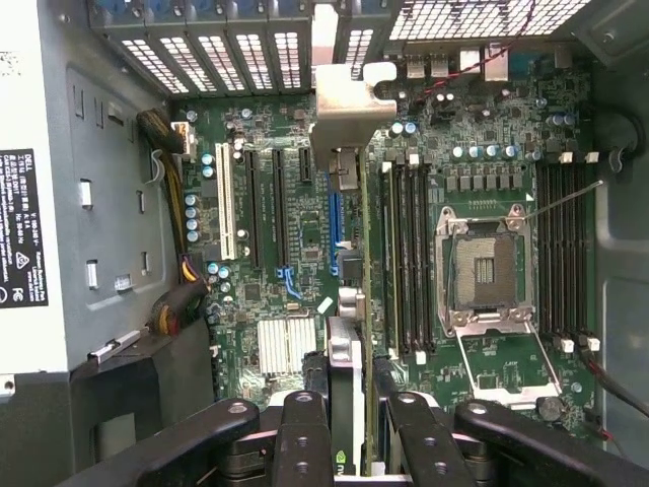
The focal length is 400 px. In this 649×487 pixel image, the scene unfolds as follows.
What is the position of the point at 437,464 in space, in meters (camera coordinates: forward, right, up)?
(0.075, 0.022, -0.041)

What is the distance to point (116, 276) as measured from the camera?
212 millimetres

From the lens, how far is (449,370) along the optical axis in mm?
317

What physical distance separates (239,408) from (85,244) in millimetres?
131

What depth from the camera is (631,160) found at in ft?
0.93

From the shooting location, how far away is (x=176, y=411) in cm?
21.9

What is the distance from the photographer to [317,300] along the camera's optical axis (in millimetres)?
310

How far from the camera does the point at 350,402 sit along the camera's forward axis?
0.13 metres

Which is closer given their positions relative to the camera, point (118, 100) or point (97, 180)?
point (97, 180)

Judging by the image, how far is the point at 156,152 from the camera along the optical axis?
0.851 ft

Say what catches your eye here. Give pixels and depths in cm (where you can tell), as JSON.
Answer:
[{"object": "open CPU socket", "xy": [486, 269], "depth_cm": 31.2}, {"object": "gpu", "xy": [348, 335]}]

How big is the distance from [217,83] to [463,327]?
25.4 cm

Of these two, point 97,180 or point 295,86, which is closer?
point 97,180

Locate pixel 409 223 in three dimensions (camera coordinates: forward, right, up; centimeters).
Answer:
(30.8, 6.6, 1.9)

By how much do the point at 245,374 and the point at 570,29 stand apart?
334 millimetres

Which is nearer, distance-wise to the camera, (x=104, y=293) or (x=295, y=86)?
(x=104, y=293)

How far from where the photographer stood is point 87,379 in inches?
6.71

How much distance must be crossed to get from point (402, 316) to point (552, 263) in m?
0.13
